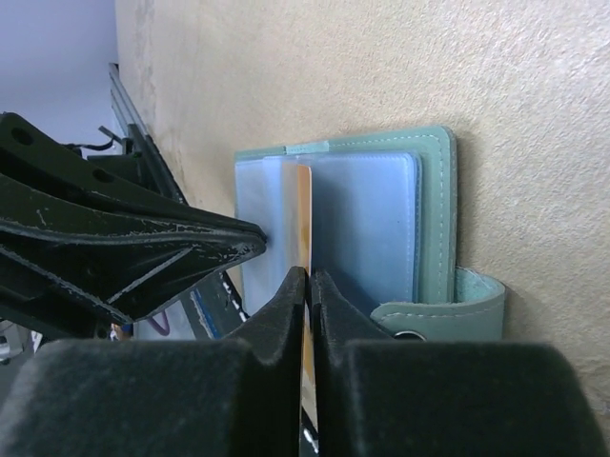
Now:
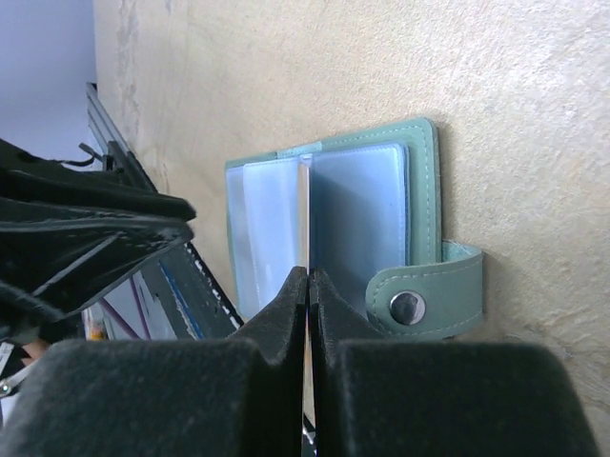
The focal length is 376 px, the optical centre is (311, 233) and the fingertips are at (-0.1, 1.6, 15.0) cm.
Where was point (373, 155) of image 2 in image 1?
[382, 163]
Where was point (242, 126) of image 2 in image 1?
[252, 114]
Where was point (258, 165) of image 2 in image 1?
[264, 161]
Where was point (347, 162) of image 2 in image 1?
[354, 166]
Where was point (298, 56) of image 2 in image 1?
[309, 39]
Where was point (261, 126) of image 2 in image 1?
[271, 115]
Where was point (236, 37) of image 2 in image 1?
[246, 17]
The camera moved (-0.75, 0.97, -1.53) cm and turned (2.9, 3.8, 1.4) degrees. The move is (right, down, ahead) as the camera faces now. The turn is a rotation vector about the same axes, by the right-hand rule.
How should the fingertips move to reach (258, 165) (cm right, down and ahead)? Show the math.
Match in image 1: (264, 161)
Lens distortion: small
Without the rotation = (264, 161) rotated by (-2.9, -3.8, -1.4) degrees = (237, 181)
Disparity in x = 237 − 258 = -21 px
Pixels from centre = 237 − 311 = -74 px
Depth = (focal length × move right − pixels from centre × move ahead) ÷ disparity = (376 × (-0.75) − (-74) × (-1.53)) ÷ (-21) = (-282 − 113.22) ÷ (-21) = -395.22 ÷ (-21) = 18.8 cm
Right of the camera = (x − centre x) × depth ÷ focal length = (258 − 311) × 18.8 ÷ 376 = -2.7 cm
Down from the camera = (y − centre y) × depth ÷ focal length = (165 − 233) × 18.8 ÷ 376 = -3.4 cm
From the fingertips = (right, down, depth) − fingertips = (-2.7, -3.4, 18.8) − (-0.1, 1.6, 15.0) = (-2.6, -5.0, 3.8) cm
Between the fingers? no
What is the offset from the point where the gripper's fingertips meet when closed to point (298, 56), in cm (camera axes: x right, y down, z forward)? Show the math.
Match in image 1: (309, 39)
Lens distortion: small
Without the rotation = (309, 39) rotated by (-2.9, -3.8, -1.4) degrees = (280, 62)
Disparity in x = 280 − 298 = -18 px
Pixels from centre = 280 − 311 = -31 px
Depth = (focal length × move right − pixels from centre × move ahead) ÷ disparity = (376 × (-0.75) − (-31) × (-1.53)) ÷ (-18) = (-282 − 47.43) ÷ (-18) = -329.43 ÷ (-18) = 18.3 cm
Right of the camera = (x − centre x) × depth ÷ focal length = (298 − 311) × 18.3 ÷ 376 = -0.6 cm
Down from the camera = (y − centre y) × depth ÷ focal length = (56 − 233) × 18.3 ÷ 376 = -8.6 cm
From the fingertips = (right, down, depth) − fingertips = (-0.6, -8.6, 18.3) − (-0.1, 1.6, 15.0) = (-0.5, -10.2, 3.3) cm
Between the fingers? no
